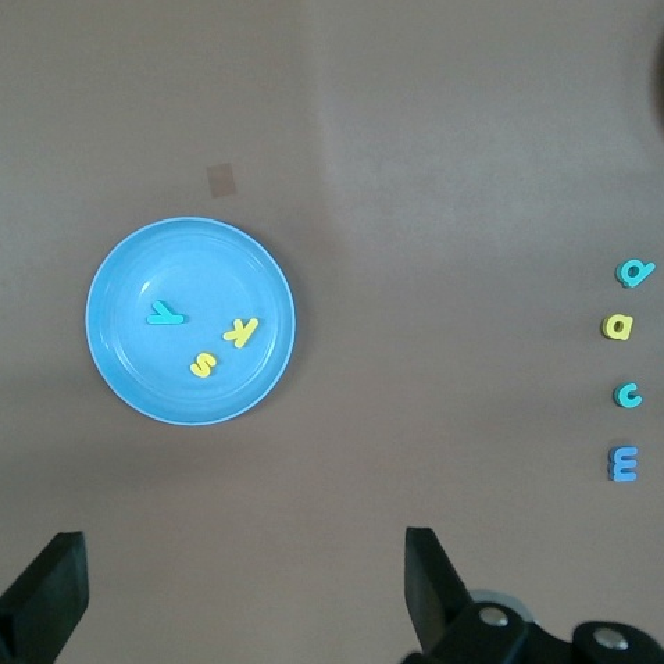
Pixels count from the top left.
Up or down from the gripper's aim in the wrist cam: how far to the blue plate @ (189,306) (centimeters)?
In tool coordinates, the vertical delta from the gripper's pointing axis to the blue plate @ (189,306) is 6.0 centimeters up.

Is the gripper to the left of the blue plate @ (189,306) in the image? Reply YES or NO.
NO

80 centimeters forward along the gripper axis — would that still leave it short of the blue plate @ (189,306)? Reply YES or NO.
NO

